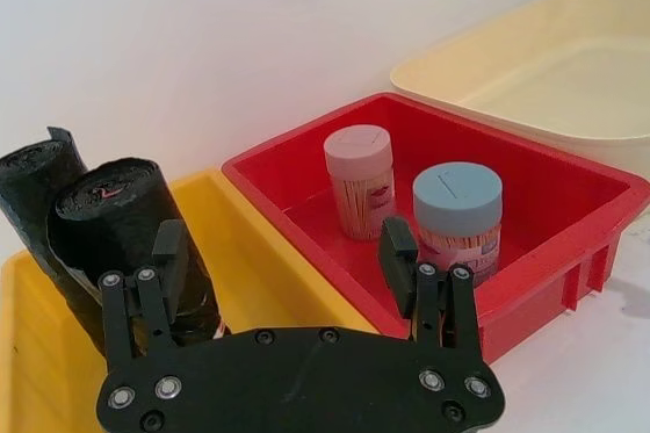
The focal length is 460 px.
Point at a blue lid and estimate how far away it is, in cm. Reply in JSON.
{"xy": [456, 215], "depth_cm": 27.1}
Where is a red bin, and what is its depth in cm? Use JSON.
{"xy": [557, 160], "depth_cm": 31.7}
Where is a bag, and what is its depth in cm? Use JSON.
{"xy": [122, 219], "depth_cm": 18.6}
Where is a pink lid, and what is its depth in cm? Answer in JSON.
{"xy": [358, 148], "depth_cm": 36.1}
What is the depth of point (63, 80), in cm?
35.9
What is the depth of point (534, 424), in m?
0.24
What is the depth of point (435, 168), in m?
0.31
